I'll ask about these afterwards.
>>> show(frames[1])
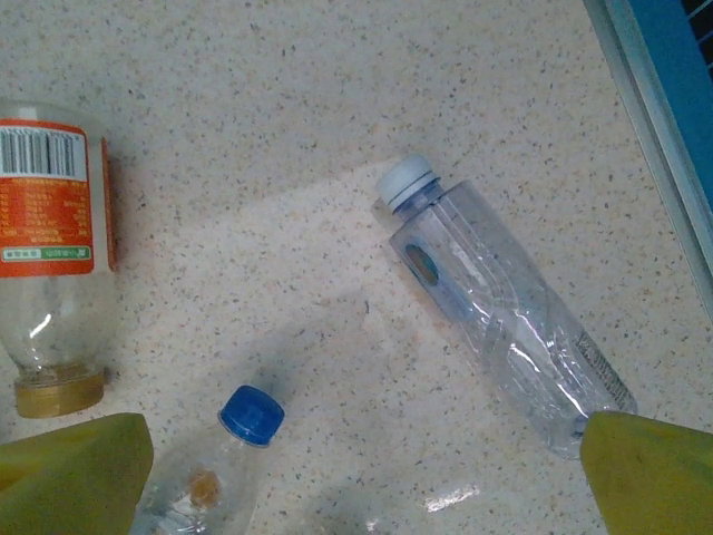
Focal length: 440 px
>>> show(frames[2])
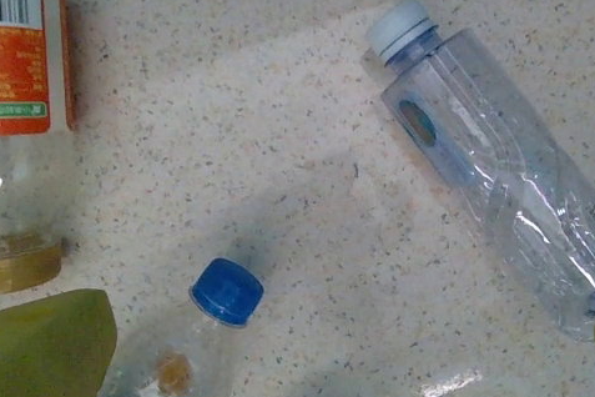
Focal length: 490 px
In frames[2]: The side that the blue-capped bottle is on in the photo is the left.
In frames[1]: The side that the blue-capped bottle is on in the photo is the left.
